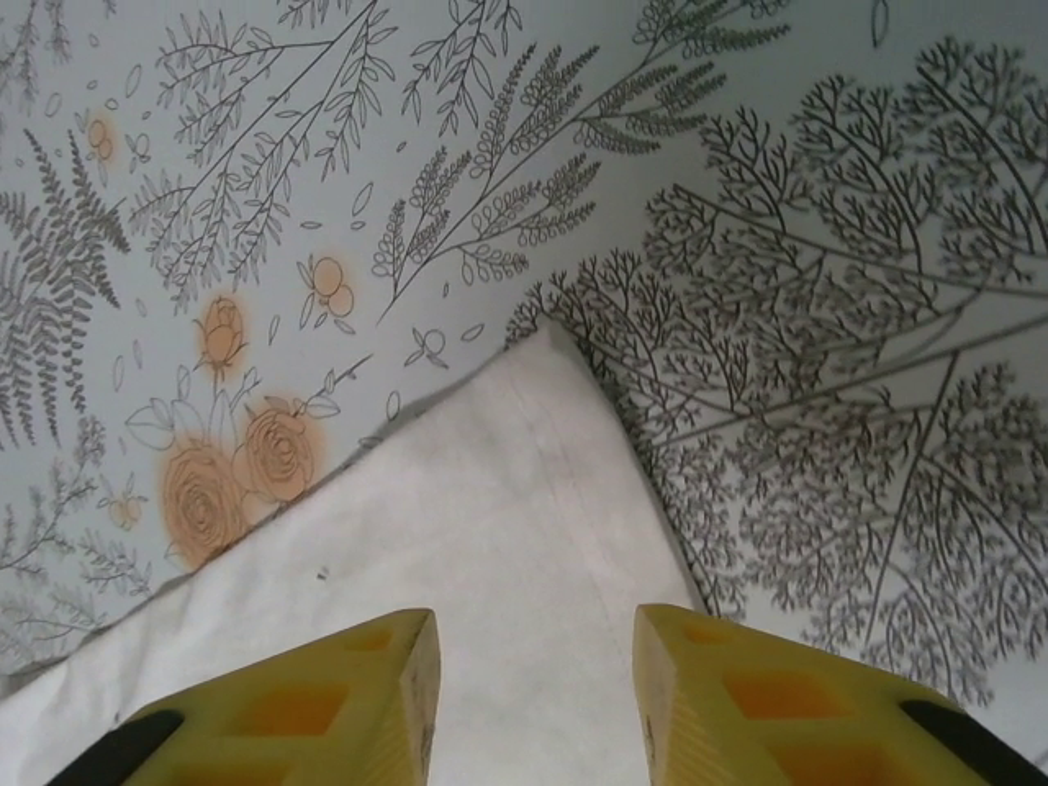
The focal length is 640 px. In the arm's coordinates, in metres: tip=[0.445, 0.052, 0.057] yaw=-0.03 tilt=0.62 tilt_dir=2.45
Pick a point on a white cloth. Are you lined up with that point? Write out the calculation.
White cloth: at (503, 514)
Spot straight below the gripper: (631, 556)
Gap right in the image ≈ -0.030 m
Gap up in the image ≈ 0.005 m
Image right, in the arm's axes = (cos(yaw), sin(yaw)) = (cos(-0.03), sin(-0.03)) = (1.000, -0.030)
Image up, in the arm's axes = (-sin(yaw), cos(yaw)) = (0.030, 1.000)
Move = gap right × image right + gap up × image up = -0.030 × (1.000, -0.030) + 0.005 × (0.030, 1.000) = (-0.030, 0.006) m
Goal = tip + move = (0.445, 0.052) + (-0.030, 0.006) = (0.415, 0.058) m
Distance to move = √((-0.030)² + 0.006²) = 0.031 m
Lined up (within 0.02 m)? 0.031 ≥ 0.02, so no
